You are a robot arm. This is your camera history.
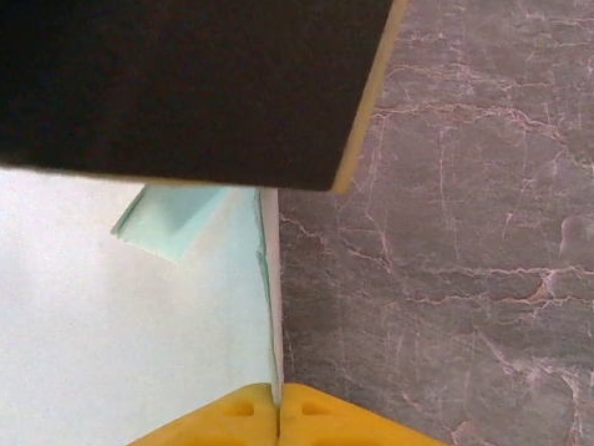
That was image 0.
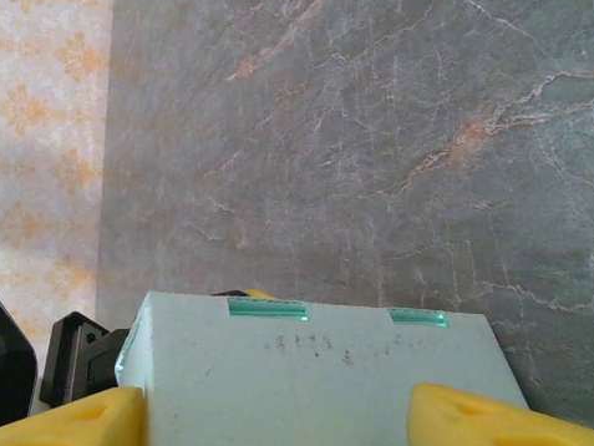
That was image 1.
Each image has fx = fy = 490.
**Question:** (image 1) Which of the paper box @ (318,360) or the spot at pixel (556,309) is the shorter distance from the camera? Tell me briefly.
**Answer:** The paper box @ (318,360).

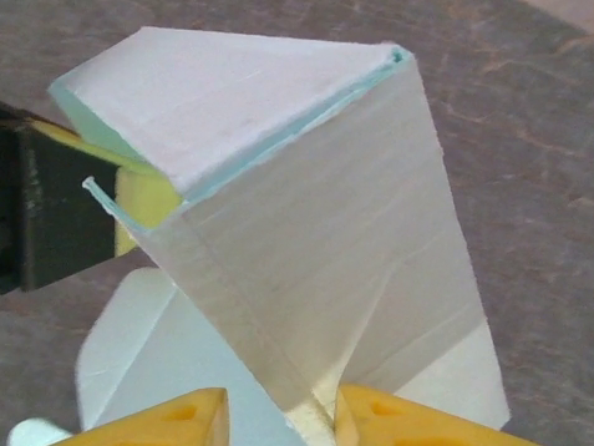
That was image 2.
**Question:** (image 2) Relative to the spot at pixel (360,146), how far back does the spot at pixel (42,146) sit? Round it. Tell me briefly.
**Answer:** Looks like 8 cm.

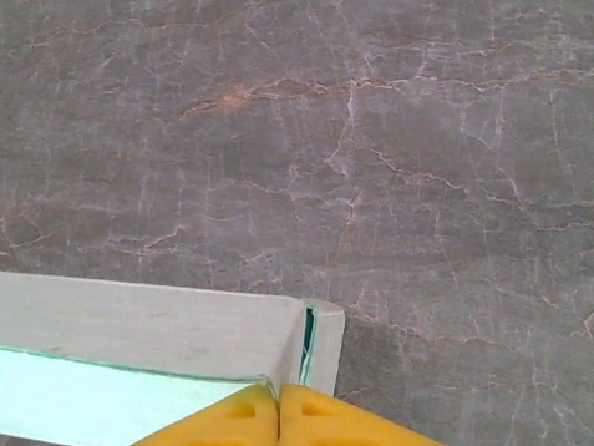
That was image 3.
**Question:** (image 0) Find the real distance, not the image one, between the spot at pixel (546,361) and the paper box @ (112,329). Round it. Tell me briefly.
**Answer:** 14 cm

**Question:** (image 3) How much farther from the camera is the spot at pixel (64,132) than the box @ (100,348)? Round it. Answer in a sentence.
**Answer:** My estimate is 15 cm.

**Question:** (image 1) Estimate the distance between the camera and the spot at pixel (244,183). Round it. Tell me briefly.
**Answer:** Maybe 28 cm.

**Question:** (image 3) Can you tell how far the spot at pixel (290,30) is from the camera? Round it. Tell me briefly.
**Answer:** 26 cm, roughly.

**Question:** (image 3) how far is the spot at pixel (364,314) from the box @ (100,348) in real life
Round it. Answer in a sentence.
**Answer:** It comes to 13 cm.

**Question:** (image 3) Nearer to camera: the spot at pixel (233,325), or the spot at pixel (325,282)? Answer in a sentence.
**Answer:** The nearer one is the spot at pixel (233,325).

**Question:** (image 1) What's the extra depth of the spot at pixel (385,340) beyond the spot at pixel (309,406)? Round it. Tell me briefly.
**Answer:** Something like 2 cm.

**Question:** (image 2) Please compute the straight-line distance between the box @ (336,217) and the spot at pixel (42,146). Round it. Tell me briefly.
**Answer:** ~12 cm

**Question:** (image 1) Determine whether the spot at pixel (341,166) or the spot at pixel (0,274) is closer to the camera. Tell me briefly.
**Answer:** The spot at pixel (341,166), I think.

